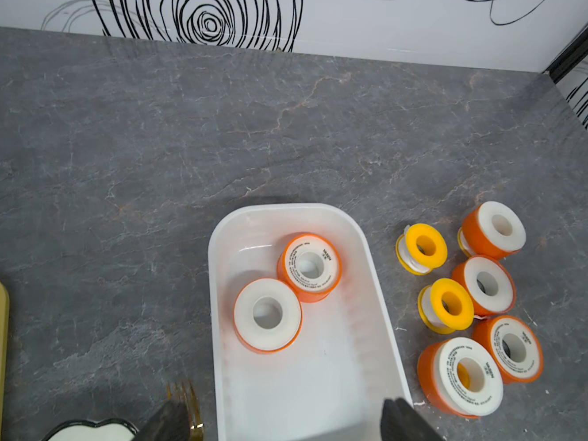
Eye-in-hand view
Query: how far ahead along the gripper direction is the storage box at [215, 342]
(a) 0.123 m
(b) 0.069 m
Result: a
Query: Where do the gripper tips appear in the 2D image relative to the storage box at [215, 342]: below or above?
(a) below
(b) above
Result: a
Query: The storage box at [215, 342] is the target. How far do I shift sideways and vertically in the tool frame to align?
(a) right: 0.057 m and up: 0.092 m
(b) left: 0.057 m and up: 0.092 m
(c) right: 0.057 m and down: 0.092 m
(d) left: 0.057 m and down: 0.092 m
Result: d
